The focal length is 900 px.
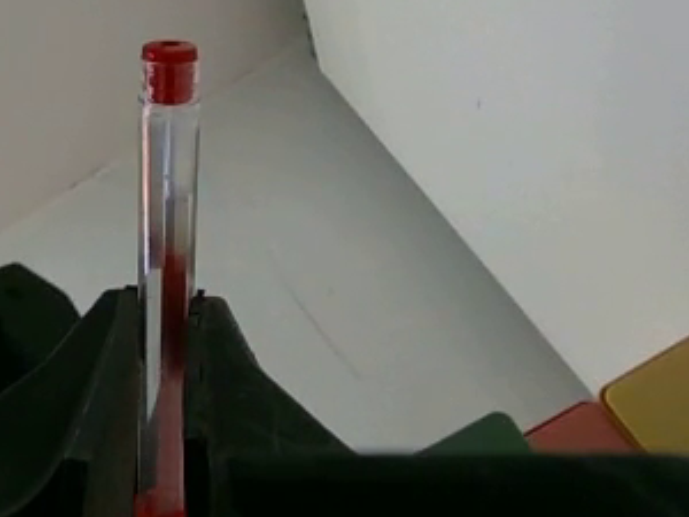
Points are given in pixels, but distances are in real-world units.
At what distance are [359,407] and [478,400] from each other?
0.341 feet

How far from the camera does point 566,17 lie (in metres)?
0.462

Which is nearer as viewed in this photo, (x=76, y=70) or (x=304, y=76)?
(x=76, y=70)

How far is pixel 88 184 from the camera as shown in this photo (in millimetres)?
979

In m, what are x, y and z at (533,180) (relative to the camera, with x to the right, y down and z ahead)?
(0.121, -0.052, 0.612)

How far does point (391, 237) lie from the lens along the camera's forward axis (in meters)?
0.901

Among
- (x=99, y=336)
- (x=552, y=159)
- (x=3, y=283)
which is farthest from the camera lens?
(x=552, y=159)

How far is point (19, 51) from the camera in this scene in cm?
82.2

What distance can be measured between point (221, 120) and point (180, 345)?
87.9 cm

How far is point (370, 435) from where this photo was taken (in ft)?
2.687

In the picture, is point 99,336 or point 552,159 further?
point 552,159

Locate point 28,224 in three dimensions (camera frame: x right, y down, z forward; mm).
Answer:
(-355, -38, 974)

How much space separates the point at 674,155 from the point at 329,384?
0.462m

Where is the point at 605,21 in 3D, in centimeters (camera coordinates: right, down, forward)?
(11.9, -11.0, 43.3)

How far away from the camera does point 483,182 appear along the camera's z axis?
70.0 cm

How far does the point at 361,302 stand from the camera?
2.874ft

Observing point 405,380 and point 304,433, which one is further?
point 405,380

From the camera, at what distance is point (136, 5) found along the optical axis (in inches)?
33.98

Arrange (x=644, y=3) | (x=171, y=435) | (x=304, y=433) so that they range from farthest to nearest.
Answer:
(x=644, y=3) → (x=171, y=435) → (x=304, y=433)

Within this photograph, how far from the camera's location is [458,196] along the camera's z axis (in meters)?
0.776

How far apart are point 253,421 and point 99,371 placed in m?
0.024

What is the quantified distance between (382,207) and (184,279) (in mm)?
784

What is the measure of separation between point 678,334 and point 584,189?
97mm
